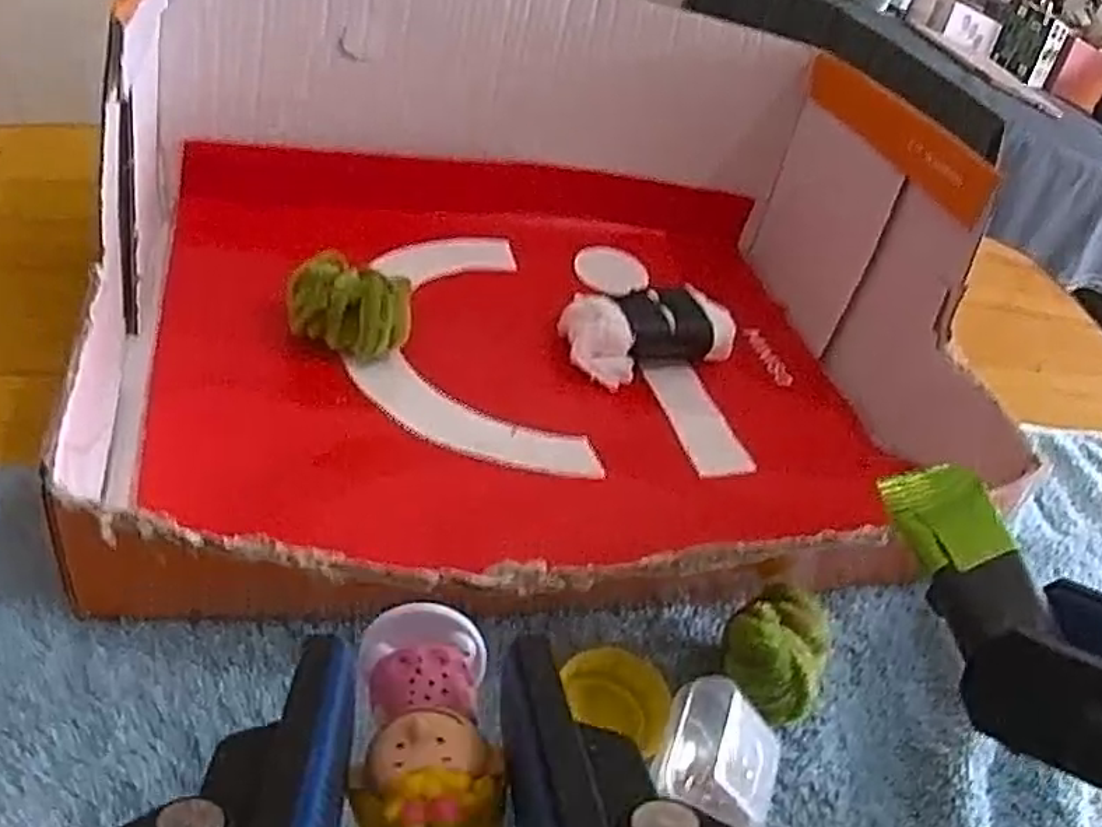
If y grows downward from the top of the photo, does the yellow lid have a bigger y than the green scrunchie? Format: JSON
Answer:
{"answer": "yes"}
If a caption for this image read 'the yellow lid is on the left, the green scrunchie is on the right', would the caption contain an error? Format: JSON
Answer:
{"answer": "yes"}
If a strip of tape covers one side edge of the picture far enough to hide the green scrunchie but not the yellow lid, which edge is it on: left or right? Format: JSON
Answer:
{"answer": "left"}
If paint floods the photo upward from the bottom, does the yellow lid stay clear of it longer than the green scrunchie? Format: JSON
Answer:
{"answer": "no"}
